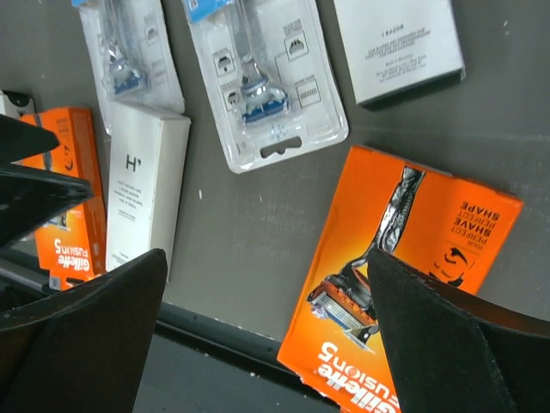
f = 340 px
Measured from the camera, point (14, 312) is 8 centimetres away.
Measured from the camera, point (449, 161) is 21 centimetres away.
Measured from the camera, point (117, 309) is 10 centimetres away.
